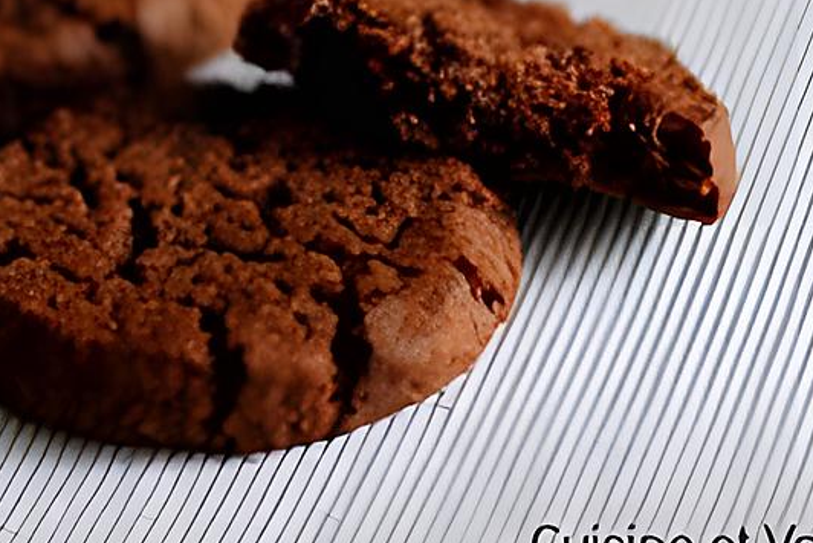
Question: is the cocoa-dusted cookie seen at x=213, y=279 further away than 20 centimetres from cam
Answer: yes

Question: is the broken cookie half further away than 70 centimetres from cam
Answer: no

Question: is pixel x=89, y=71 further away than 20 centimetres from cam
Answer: yes

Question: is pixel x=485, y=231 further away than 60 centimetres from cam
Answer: no

